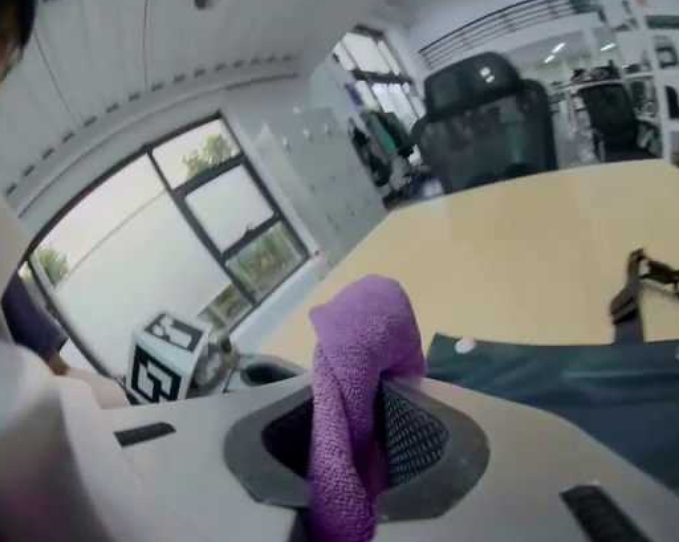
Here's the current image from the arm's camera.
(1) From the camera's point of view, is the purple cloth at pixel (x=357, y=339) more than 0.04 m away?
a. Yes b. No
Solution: a. Yes
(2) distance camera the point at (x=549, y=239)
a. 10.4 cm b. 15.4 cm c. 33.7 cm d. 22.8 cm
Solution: d. 22.8 cm
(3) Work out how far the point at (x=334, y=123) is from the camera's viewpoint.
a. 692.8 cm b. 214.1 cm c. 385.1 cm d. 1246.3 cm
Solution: b. 214.1 cm
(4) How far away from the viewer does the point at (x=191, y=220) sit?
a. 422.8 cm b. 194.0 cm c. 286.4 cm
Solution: b. 194.0 cm
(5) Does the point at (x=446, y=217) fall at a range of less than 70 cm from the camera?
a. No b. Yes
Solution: b. Yes
